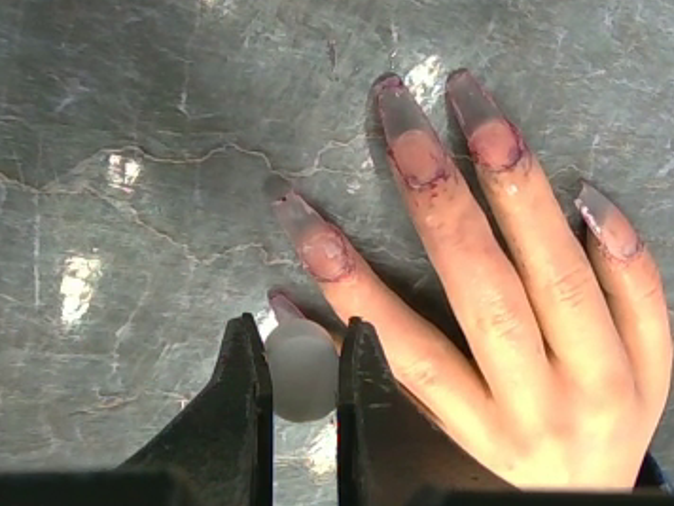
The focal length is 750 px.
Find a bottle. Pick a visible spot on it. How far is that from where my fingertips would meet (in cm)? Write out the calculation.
Where the fingertips would meet: pixel (313, 340), depth ≈ 14.9 cm
Bottle: pixel (303, 362), depth ≈ 13.5 cm
Forward = object depth - fingertip depth = 13.5 - 14.9 = -1.4 cm
Right of the fingertips ≈ -0.2 cm
Down from the fingertips ≈ 0.2 cm
Straight-line distance = sqrt(forward^2 + right^2 + down^2) = sqrt((-1.4)^2 + (-0.2)^2 + 0.2^2) = 1.4 cm
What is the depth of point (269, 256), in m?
0.18
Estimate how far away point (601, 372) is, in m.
0.19
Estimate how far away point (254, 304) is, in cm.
18.5
